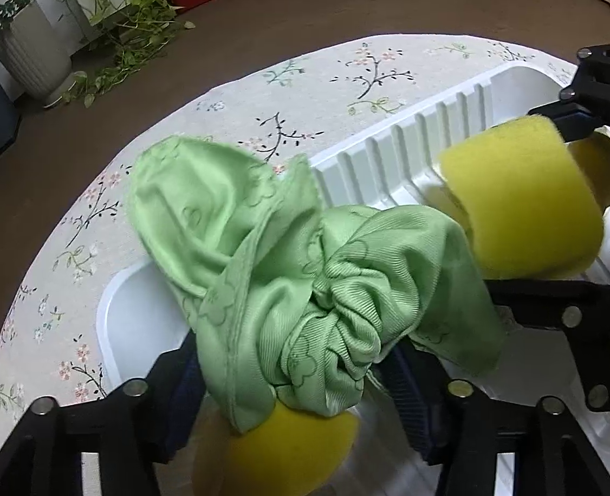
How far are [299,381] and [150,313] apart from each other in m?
0.08

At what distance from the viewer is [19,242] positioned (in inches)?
31.22

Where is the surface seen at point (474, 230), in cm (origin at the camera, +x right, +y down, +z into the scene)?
(6.7, -0.6, 11.9)

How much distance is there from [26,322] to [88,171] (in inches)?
35.58

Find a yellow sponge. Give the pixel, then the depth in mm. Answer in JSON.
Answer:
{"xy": [277, 455], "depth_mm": 84}

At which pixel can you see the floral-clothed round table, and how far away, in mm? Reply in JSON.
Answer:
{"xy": [245, 108], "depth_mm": 194}

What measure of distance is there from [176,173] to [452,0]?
152.9cm

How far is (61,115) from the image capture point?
1.03 m

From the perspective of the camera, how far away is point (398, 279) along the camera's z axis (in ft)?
0.28

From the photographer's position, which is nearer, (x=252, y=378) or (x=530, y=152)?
(x=252, y=378)

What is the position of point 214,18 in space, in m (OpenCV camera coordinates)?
(-0.378, -0.967, 1.132)

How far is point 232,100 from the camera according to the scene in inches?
7.82

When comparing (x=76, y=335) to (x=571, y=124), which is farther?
(x=76, y=335)

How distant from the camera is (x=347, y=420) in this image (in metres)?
0.10

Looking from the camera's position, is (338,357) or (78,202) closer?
(338,357)

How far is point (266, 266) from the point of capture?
8.6 cm

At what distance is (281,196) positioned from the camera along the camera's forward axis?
8.7 centimetres

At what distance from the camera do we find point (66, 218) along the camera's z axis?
0.18 m

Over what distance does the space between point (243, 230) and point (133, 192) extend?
0.04 m
